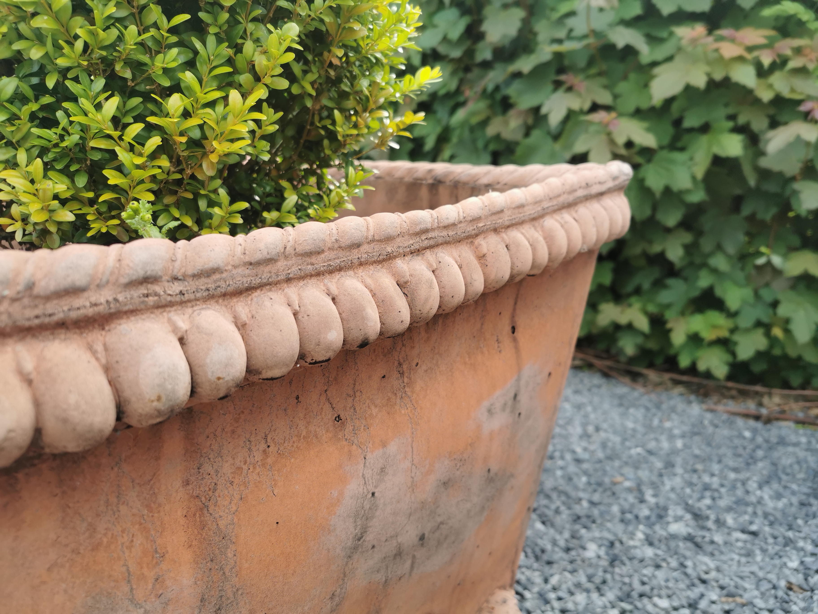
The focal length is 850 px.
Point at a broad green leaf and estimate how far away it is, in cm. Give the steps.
Position in the image: (679, 75)
Endpoints: (650, 93), (704, 60)
Apparent size = sqrt((704 - 650)**2 + (93 - 60)**2) = 63 px
Physical size ~ 11.0 cm
Depth = focal length * physical size / apparent size = 850 * 11.0 / 63 = 148.4 cm
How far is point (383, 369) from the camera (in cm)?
76.9
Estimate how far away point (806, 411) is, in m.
1.55
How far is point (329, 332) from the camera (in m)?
0.69
